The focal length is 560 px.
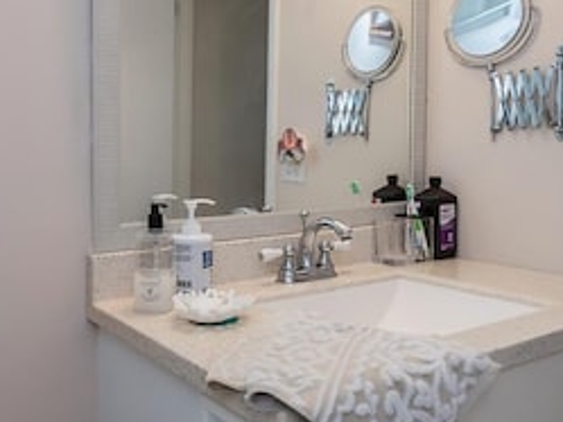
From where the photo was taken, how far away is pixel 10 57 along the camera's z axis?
0.89m

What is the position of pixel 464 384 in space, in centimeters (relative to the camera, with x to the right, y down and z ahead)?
(22, 21, 78)

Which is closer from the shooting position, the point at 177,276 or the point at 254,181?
the point at 177,276

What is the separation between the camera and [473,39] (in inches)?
56.9

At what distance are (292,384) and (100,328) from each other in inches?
19.9

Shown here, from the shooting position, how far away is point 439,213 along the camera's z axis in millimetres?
1486

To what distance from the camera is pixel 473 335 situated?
91cm

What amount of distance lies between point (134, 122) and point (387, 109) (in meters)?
0.72

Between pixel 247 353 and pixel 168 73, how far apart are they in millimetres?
596

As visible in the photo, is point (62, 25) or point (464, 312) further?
point (464, 312)

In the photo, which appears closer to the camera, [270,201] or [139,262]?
[139,262]

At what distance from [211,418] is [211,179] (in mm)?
537

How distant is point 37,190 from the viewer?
0.95m

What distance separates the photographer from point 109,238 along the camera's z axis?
1025 millimetres

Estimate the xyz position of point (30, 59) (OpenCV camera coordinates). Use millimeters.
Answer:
(-450, -271, 916)

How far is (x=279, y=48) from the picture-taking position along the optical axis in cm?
128

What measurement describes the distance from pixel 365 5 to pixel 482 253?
685 millimetres

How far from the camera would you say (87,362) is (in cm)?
104

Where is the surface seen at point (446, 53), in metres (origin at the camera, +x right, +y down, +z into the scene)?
(0.41, -0.42, 1.52)

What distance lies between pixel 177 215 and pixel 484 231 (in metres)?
0.80

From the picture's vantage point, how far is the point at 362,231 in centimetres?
142
